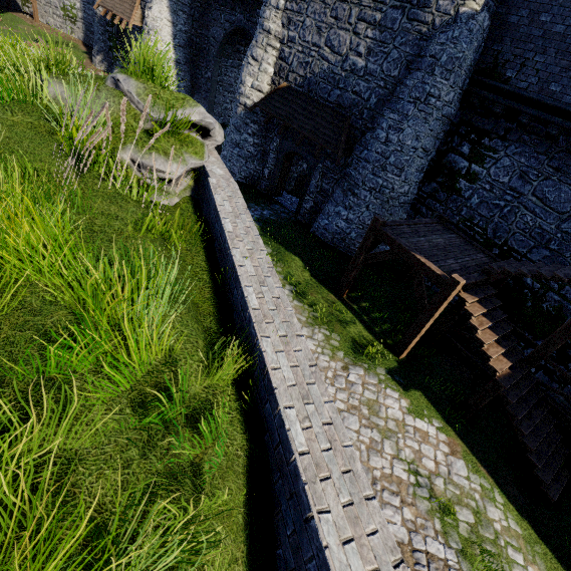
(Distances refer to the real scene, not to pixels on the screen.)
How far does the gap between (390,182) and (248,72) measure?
9.73m

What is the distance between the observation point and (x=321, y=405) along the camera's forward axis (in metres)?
2.70

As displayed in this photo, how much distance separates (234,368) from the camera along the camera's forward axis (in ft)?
10.6

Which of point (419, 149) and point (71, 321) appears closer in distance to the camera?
point (71, 321)

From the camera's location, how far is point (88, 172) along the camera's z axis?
4453mm

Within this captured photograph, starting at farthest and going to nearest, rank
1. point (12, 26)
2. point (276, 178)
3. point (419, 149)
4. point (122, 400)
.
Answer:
point (12, 26), point (276, 178), point (419, 149), point (122, 400)

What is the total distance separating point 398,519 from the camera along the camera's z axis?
20.6 ft

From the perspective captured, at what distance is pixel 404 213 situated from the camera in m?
14.1

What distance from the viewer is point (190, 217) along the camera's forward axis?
211 inches

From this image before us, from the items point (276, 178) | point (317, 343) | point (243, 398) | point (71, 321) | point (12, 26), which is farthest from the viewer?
point (12, 26)

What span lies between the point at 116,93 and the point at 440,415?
10.3 meters

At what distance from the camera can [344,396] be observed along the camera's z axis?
8.43 meters

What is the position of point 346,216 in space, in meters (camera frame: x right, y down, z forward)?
(2.67, -3.01, 14.04)

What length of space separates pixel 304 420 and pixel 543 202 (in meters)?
12.7

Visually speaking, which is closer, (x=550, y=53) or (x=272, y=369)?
(x=272, y=369)

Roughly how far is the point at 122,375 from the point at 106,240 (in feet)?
5.68

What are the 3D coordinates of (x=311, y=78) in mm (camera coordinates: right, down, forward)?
(1176, -9293, 14621)

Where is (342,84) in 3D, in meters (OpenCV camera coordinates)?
(2.41, -8.44, 13.65)

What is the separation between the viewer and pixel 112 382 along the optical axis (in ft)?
7.75

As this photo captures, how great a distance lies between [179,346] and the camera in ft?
8.93

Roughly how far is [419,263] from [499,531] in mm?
6360

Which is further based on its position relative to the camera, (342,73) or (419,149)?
(342,73)

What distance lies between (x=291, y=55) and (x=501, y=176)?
1062cm
